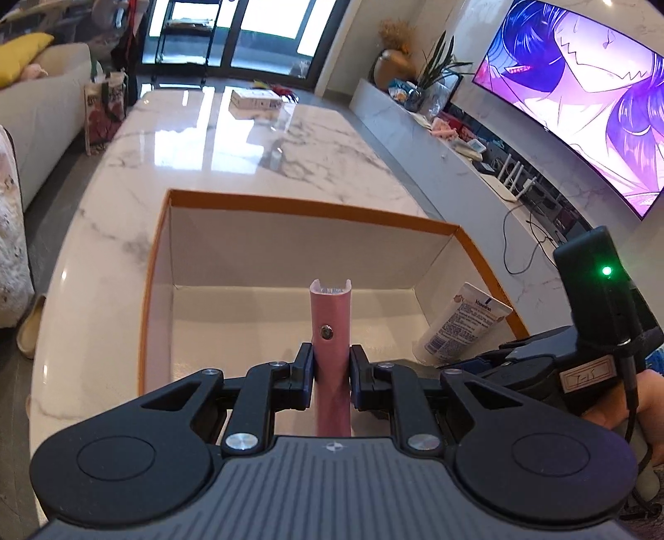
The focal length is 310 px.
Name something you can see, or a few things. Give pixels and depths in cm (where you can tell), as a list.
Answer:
- orange-rimmed white box (290,208): 25.4 cm
- tube (460,324): 28.5 cm
- TV (581,92)
- thin pink case (331,328): 12.0 cm
- marble table (232,137): 54.7 cm
- small white carton (255,100): 67.0 cm

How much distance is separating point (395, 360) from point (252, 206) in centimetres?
20.5

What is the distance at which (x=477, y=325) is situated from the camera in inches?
11.05

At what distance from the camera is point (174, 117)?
543 millimetres

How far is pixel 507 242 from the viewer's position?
118.3cm

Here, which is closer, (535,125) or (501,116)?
(535,125)

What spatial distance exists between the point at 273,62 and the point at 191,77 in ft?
2.62

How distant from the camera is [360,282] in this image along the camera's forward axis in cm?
36.3

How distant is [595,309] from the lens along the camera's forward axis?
0.10m

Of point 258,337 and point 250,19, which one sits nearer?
point 258,337

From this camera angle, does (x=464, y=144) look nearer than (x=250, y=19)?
Yes

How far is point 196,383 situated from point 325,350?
54 mm

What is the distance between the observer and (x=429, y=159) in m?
1.61

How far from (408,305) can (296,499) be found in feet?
1.17

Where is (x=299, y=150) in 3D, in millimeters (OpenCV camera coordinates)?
(-68, -260, 592)

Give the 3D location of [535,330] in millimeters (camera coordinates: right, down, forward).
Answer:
(824, 214, 1052)

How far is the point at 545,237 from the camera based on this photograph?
1.13m

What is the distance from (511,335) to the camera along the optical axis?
264 mm
